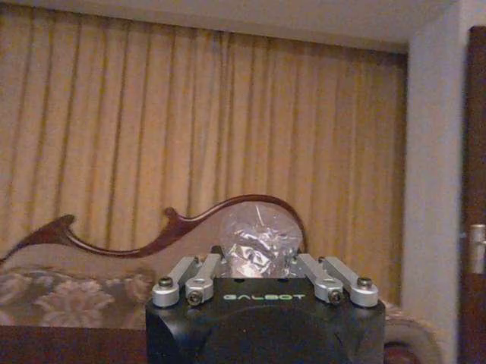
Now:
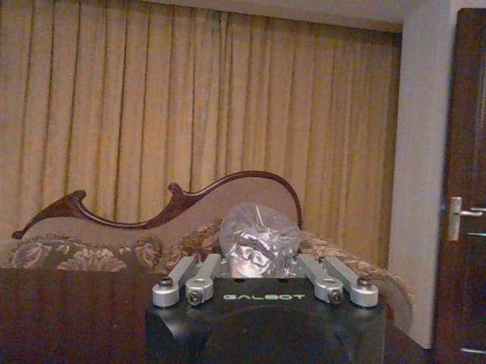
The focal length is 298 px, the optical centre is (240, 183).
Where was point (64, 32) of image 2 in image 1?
[62, 51]
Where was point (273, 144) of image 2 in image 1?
[276, 166]
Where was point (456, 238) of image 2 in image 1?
[480, 270]
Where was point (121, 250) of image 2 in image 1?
[109, 282]
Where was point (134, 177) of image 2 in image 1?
[129, 200]
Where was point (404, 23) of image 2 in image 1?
[409, 42]
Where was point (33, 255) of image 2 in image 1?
[9, 288]
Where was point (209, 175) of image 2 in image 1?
[208, 200]
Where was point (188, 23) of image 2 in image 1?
[189, 43]
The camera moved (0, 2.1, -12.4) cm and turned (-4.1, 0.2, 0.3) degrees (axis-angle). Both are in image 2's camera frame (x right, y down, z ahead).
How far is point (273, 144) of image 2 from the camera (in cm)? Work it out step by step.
In image 1: (276, 166)
Lens distortion: small
Corrected for the turn = (276, 166) rotated by (4.1, -0.2, -0.3) degrees = (275, 144)
Shift in x = 275 − 273 = 2 px, too small to triangulate
Estimated depth ≈ 242.9 cm
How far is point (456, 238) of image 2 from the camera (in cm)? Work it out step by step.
In image 1: (480, 270)
Lens distortion: small
Corrected for the turn = (480, 270) rotated by (4.1, -0.2, -0.3) degrees = (474, 246)
Shift in x = 474 − 456 = 18 px
Pixels from centre = 474 − 240 = 234 px
Depth = (focal length × move right − pixels from centre × move ahead) ÷ shift = (298 × 0 − 234 × (-12.4)) ÷ 18 = (0 − (-2901.6)) ÷ 18 = 2901.6 ÷ 18 = 161.2 cm
